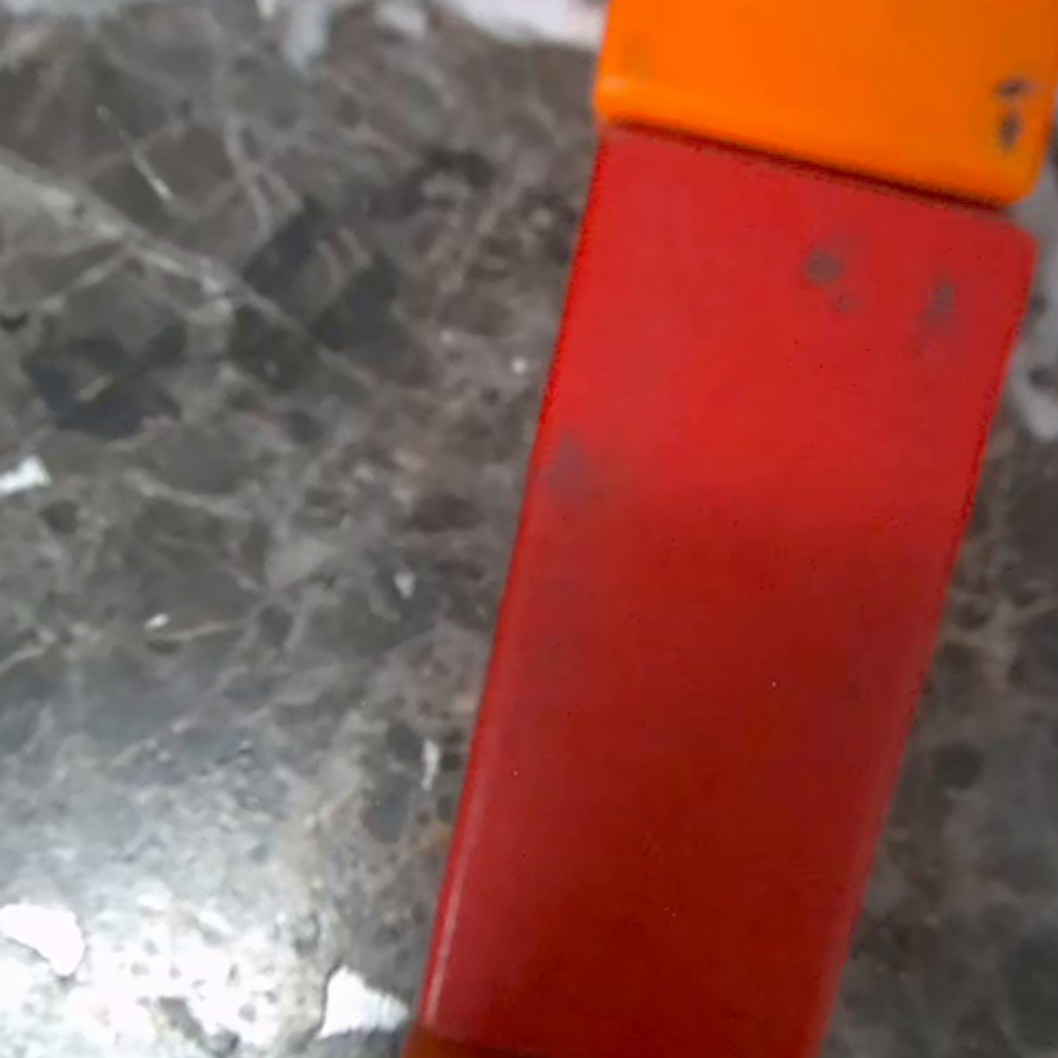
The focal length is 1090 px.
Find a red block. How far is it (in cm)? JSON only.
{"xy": [787, 304], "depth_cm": 7.0}
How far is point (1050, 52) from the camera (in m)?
0.07
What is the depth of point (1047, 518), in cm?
8.6
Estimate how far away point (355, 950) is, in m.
0.10
